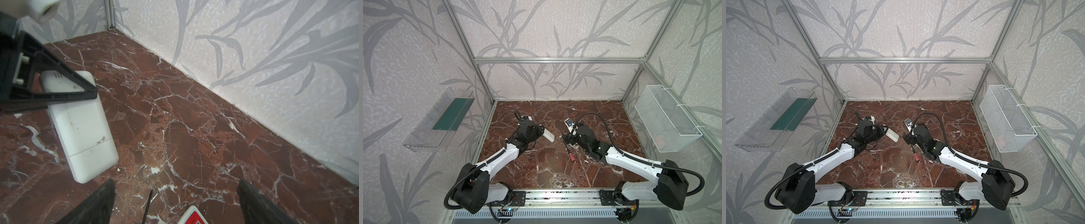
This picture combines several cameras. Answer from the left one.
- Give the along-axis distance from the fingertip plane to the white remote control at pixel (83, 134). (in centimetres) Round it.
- 7 cm
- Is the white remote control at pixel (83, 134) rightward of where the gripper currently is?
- nope
